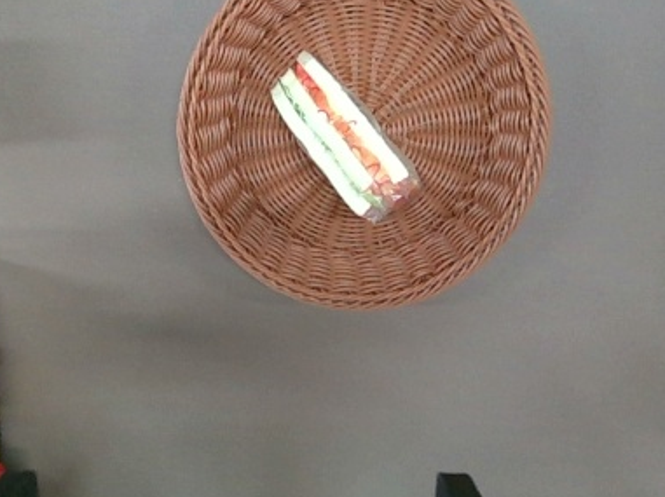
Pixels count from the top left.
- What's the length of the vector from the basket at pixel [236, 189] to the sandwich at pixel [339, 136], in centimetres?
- 12.6 cm
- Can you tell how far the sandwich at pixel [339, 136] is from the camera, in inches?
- 19.6 in
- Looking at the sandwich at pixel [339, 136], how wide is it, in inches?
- 2.1 in
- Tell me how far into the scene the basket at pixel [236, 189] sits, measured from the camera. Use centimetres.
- 58.9 cm
